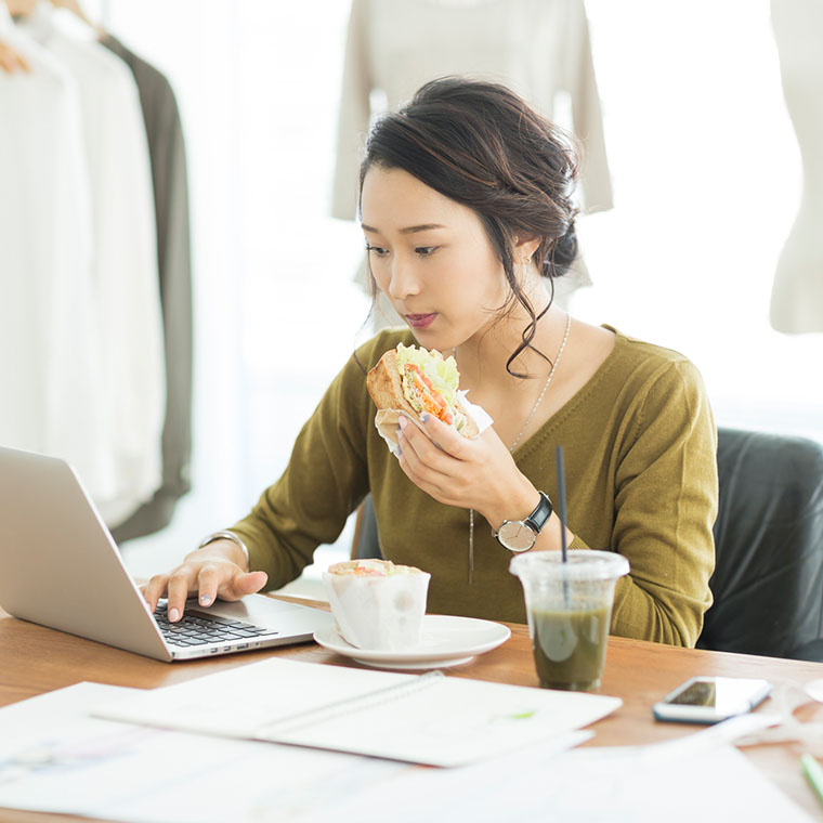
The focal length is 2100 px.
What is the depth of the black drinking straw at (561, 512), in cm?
181.1
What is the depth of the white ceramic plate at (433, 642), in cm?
193.3
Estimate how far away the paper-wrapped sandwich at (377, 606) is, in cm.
191.3
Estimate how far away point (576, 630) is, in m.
1.81
